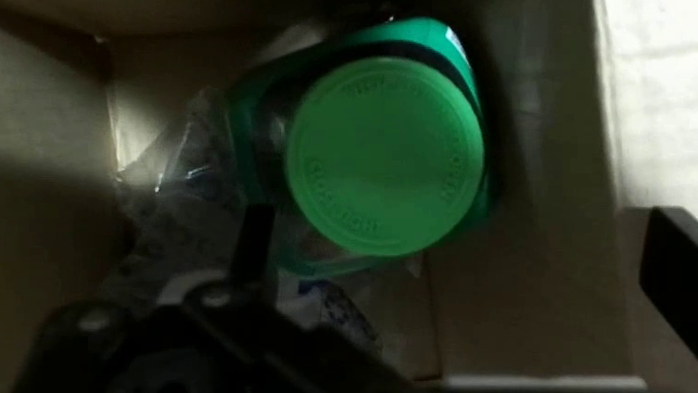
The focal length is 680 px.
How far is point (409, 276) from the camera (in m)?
0.344
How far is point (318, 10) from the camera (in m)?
0.287
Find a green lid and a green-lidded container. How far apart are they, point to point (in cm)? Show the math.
Green lid: at (385, 158), depth ≈ 19.5 cm
Green-lidded container: at (356, 112), depth ≈ 19.3 cm
Difference across the image ≈ 1.6 cm
Depth difference = 19.5 - 19.3 = 0.2 cm
Straight-line distance = √(difference across the image² + depth difference²) = √(1.6² + 0.2²) = 1.6 cm
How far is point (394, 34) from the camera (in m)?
0.223
